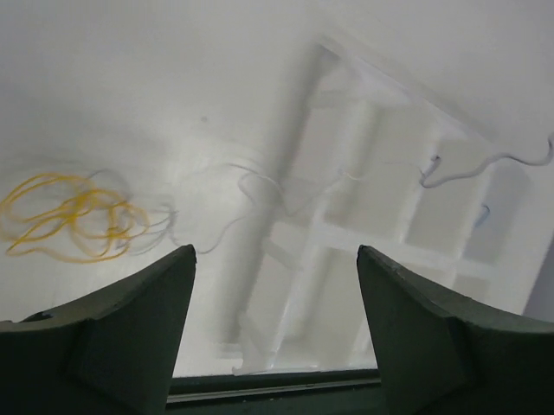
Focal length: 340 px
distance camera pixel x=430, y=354 7.8 centimetres
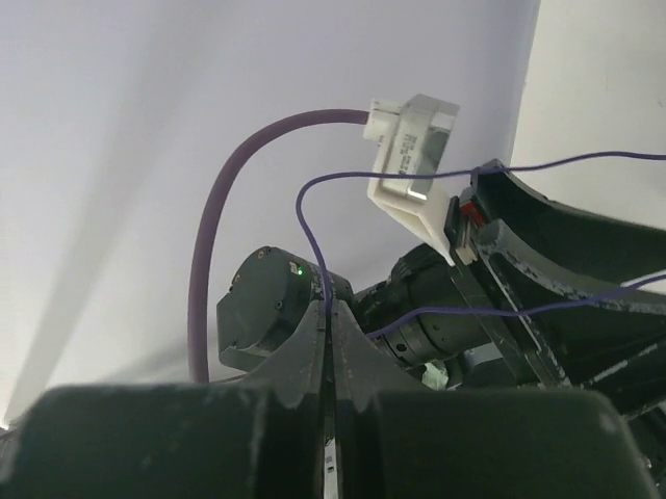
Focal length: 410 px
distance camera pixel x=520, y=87 49.4 centimetres
